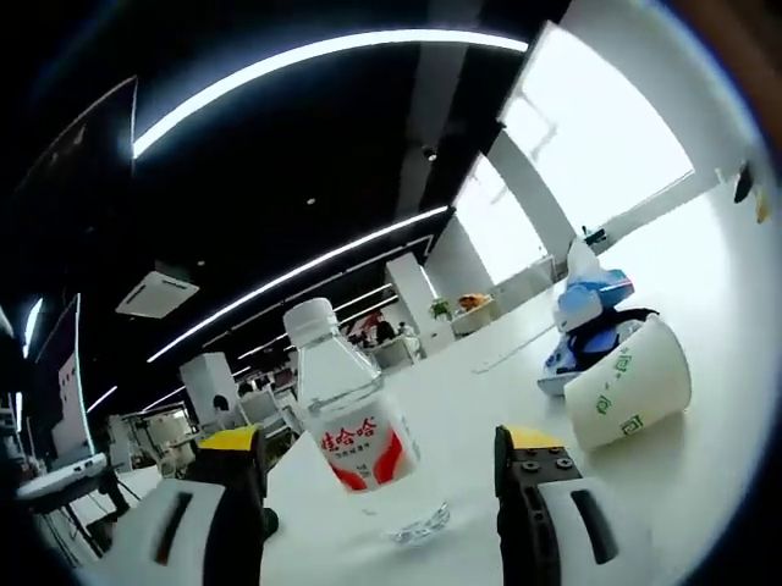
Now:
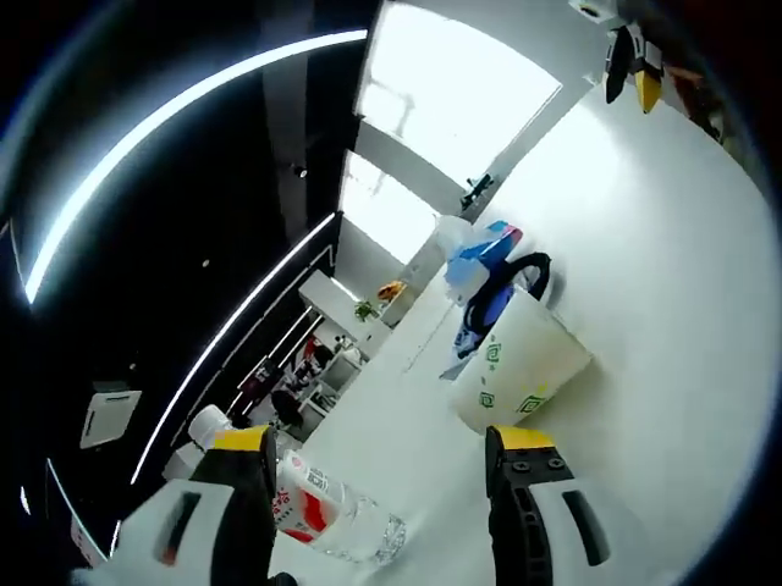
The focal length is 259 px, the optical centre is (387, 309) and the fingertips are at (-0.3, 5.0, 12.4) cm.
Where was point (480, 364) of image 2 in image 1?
[605, 371]
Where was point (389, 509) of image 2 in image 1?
[440, 491]
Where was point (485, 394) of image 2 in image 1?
[603, 399]
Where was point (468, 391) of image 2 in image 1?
[588, 392]
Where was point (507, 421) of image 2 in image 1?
[607, 435]
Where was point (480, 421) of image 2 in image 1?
[587, 426]
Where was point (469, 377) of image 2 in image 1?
[592, 381]
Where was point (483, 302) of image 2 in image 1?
[584, 336]
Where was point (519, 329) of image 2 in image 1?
[657, 348]
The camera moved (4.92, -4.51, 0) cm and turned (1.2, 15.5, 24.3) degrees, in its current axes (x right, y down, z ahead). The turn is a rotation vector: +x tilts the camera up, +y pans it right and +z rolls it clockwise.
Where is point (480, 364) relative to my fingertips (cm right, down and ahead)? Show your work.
Same point in image 1: (605, 371)
Lens distortion: too large to triangulate
Depth ~ 14.9 cm
Right of the camera ~ 5.7 cm
Down from the camera ~ 3.4 cm
From the fingertips = (right, down, depth) - fingertips = (5.7, 3.4, 14.9) - (-0.3, 5.0, 12.4) = (6.0, -1.6, 2.5) cm
Between the fingers? no
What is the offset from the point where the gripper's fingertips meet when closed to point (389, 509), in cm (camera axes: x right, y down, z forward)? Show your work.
Same point in image 1: (440, 491)
Lens distortion: too large to triangulate
Depth ~ 19.6 cm
Right of the camera ~ 0.1 cm
Down from the camera ~ 19.4 cm
From the fingertips = (right, down, depth) - fingertips = (0.1, 19.4, 19.6) - (-0.3, 5.0, 12.4) = (0.4, 14.4, 7.2) cm
Between the fingers? no
